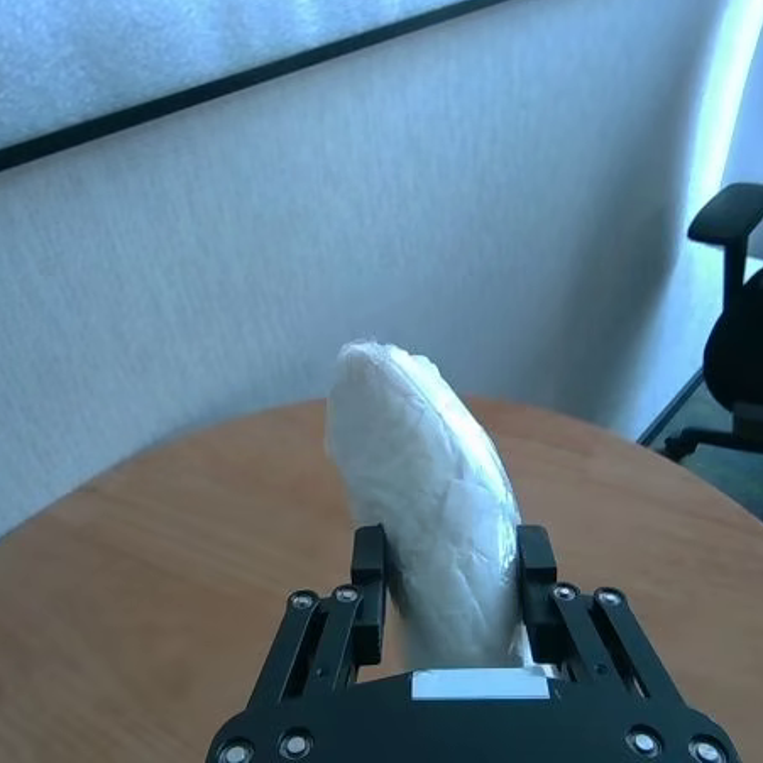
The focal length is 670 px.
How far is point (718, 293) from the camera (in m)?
1.57
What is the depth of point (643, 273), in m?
1.19
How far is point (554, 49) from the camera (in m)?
0.76
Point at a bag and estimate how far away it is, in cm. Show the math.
Pixel: (427, 484)
Opposite edges: (383, 526), (508, 478)
Size in pixels = sqrt((508 - 383)^2 + (526 - 478)^2) = 134 px
True size ≈ 3.5 cm
Distance = focal length * true size / size in pixels = 670 * 3.5 / 134 = 17.5 cm
